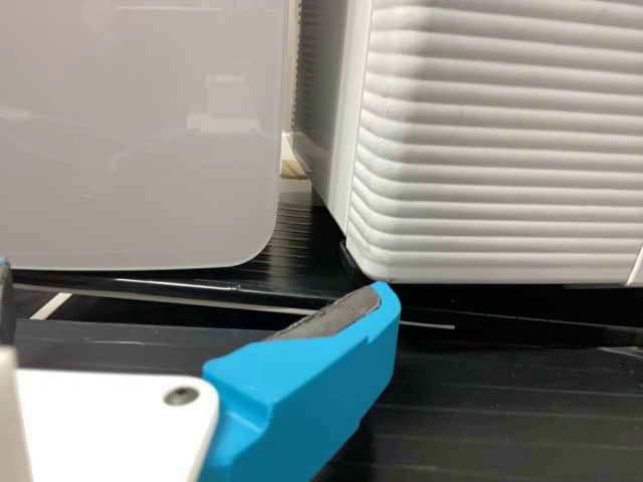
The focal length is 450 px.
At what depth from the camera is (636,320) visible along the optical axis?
0.29m

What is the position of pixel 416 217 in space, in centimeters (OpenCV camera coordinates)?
(4.7, -1.1, 22.2)

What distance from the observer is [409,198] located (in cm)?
21.7

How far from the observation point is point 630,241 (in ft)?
0.79

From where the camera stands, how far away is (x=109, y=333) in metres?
0.25

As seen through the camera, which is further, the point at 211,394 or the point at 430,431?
the point at 430,431

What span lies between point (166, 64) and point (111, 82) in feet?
0.10

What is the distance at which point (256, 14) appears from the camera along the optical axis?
21.7cm

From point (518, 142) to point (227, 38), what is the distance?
0.15 m

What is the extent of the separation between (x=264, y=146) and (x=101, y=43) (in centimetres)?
9.0

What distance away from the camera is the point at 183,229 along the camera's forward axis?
0.858 ft

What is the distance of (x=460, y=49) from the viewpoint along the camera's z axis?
19.1cm

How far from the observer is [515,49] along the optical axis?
0.636 ft

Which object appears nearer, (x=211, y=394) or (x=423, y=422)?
(x=211, y=394)

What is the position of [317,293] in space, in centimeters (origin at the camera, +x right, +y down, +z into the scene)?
(-0.2, 3.4, 28.5)

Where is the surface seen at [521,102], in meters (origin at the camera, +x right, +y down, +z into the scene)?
(0.090, -0.061, 0.203)

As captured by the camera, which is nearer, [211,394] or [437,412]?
[211,394]

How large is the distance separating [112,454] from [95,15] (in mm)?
214

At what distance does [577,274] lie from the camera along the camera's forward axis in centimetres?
24.7

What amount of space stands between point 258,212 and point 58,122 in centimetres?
11.0

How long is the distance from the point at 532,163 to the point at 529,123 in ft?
0.06
